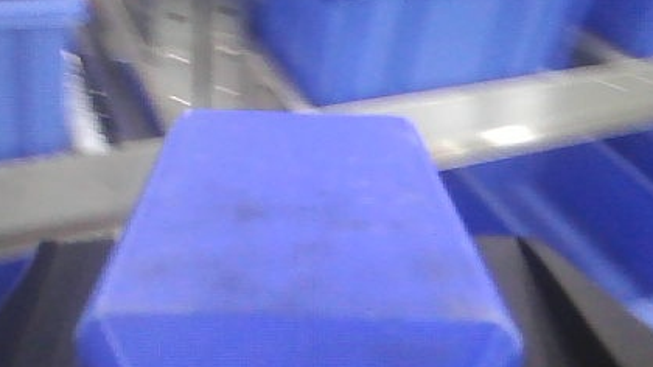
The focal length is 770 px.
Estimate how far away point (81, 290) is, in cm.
9.7
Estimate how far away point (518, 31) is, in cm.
80.8
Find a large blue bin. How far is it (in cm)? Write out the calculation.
Location: (296, 318)
Edge pixels: (94, 296), (498, 296)
Apparent size = 498 − 94 = 404 px
Actual size ≈ 4.1 cm
Depth = focal length × actual size ÷ apparent size = 770 × 4.1 ÷ 404 = 7.8 cm
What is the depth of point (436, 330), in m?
0.07
